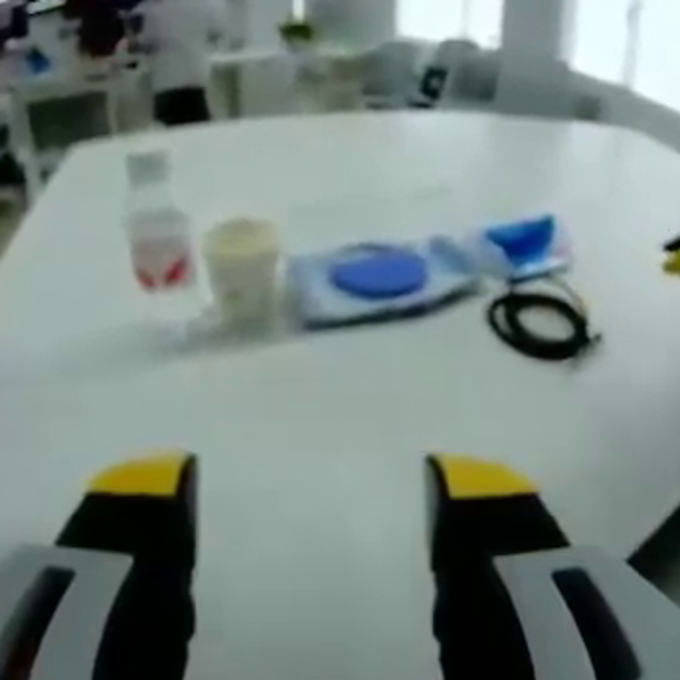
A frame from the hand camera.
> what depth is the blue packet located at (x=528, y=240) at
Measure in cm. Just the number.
48.0
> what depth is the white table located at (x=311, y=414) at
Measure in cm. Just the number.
30.7
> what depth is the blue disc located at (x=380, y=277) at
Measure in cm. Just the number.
43.6
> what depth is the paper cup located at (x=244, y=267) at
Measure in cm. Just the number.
35.2
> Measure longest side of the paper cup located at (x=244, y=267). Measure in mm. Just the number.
104
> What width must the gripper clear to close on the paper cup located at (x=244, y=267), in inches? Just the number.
2.5
